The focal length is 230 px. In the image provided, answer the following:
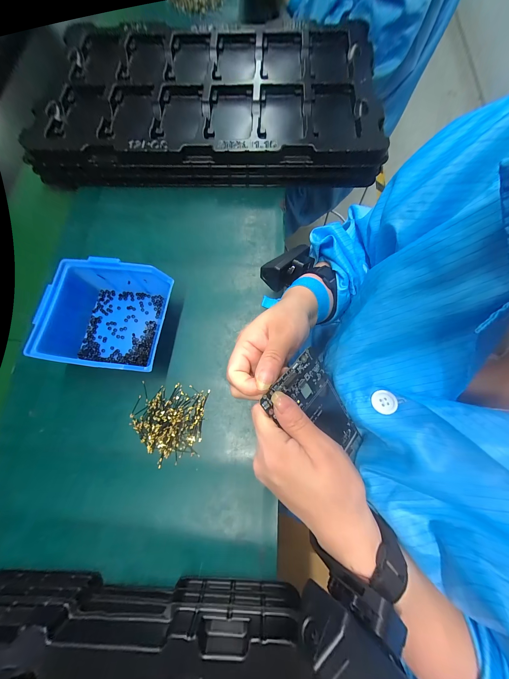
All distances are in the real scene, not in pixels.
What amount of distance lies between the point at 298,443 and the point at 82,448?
0.904 ft

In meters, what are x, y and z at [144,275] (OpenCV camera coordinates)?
(-0.136, -0.080, 0.280)

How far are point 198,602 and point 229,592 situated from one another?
3.0cm

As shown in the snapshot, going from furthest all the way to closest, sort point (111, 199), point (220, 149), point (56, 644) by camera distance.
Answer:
point (111, 199)
point (220, 149)
point (56, 644)

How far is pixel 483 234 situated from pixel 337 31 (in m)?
0.61

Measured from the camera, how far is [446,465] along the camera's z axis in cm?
14.1

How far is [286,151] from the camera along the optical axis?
1.114 ft

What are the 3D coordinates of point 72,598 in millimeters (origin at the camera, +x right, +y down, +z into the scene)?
(-175, 248, 216)

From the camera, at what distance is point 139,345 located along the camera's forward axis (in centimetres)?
30.4

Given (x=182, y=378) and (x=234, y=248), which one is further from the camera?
(x=234, y=248)

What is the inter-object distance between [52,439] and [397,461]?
376mm

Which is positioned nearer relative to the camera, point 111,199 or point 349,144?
point 349,144

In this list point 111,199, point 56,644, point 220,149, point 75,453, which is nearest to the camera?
point 56,644

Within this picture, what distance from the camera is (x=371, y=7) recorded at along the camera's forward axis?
0.43 m

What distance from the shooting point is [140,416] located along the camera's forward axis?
282 mm

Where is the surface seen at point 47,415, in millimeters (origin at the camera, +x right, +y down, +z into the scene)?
(-265, 97, 288)

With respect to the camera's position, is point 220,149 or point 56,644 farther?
point 220,149

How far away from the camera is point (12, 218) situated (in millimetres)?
474

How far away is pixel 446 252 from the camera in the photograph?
5.94 inches

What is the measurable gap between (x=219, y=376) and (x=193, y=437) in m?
0.08

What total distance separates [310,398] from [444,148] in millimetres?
232

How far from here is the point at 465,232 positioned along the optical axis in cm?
14.2

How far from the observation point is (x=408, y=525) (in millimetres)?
161
